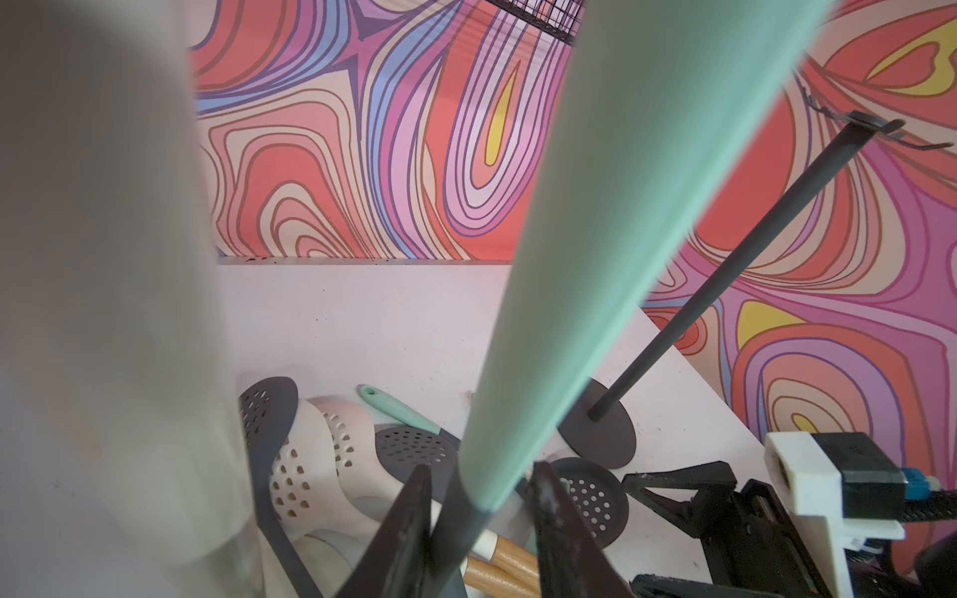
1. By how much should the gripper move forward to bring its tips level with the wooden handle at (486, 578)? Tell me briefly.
8.2 cm along the approach axis.
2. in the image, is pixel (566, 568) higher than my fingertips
No.
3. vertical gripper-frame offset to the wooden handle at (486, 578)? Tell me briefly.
Move 22.6 cm down.
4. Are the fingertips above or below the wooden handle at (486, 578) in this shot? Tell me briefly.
The fingertips appear above the wooden handle at (486, 578) in the shot.
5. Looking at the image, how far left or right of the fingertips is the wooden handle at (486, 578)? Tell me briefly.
0.5 cm to the right, roughly.
